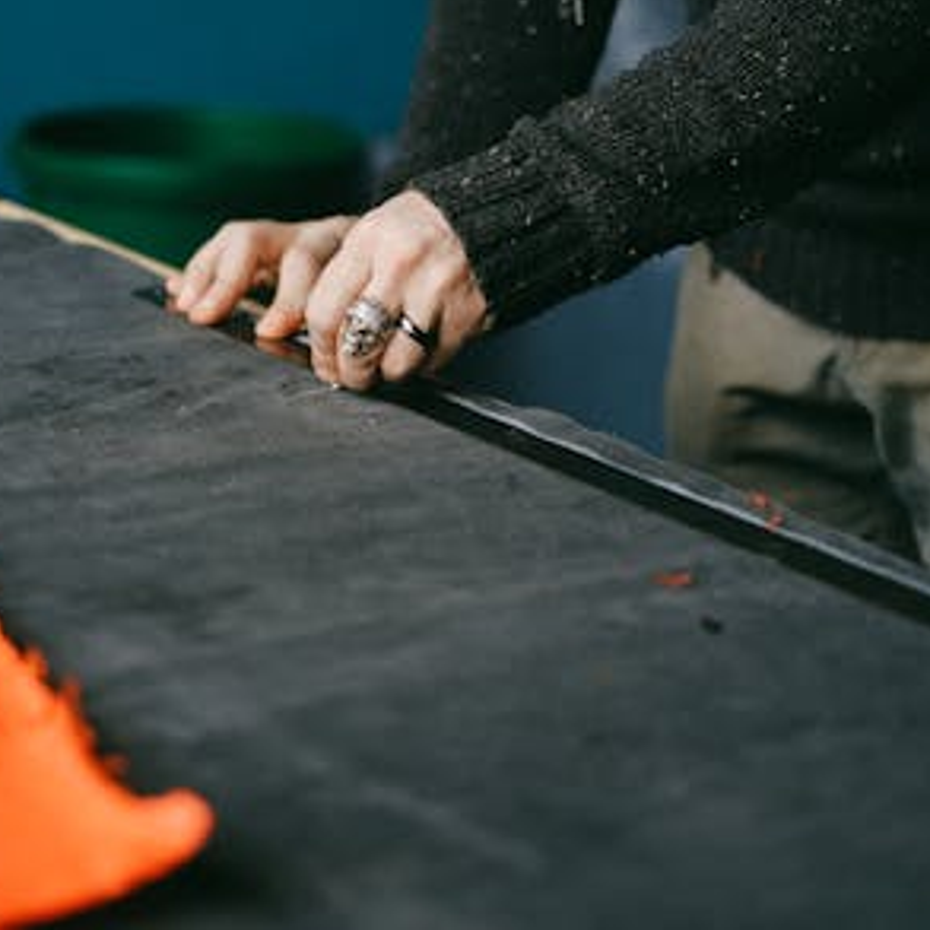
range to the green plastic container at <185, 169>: 9 ft
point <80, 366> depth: 5 ft
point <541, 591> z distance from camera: 4 ft
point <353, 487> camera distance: 4 ft
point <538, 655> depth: 4 ft
